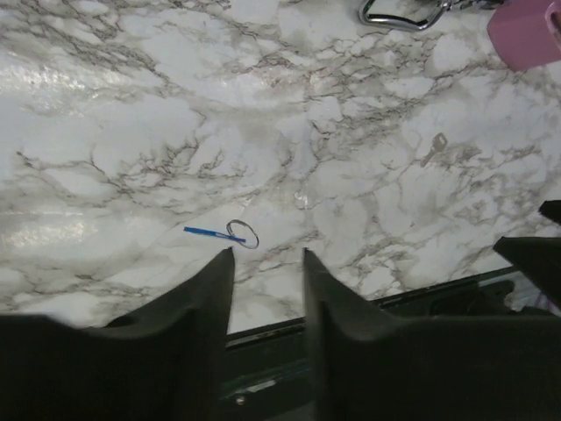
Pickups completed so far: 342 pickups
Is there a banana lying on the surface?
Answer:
No, there is no banana in view.
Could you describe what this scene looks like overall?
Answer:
The camera looks down on a pale surface with grey, marble-like veining. A thin blue strip with a dark curved loop lies on it, with a metal clip and a pink object near the top right. Dark, blurry gripper parts cover much of the bottom of the view.
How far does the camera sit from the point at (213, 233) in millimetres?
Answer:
371 mm, roughly.
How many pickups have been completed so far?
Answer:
342 pickups
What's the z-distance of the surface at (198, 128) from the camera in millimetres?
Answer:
Roughly 335 mm.
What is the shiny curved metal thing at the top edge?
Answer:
A carabiner-style clip
